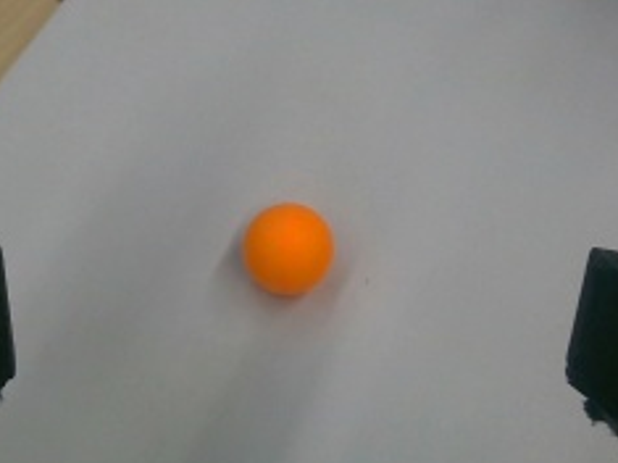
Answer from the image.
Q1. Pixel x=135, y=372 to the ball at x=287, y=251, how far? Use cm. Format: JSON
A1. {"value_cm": 9.4}

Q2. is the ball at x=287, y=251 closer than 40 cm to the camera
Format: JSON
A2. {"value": true}

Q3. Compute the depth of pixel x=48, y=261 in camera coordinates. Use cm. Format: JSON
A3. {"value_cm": 28.7}

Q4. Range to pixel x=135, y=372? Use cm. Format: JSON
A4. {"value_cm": 26.1}

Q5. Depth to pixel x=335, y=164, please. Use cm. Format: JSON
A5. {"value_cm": 30.8}

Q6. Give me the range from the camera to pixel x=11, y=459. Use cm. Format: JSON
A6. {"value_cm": 24.4}

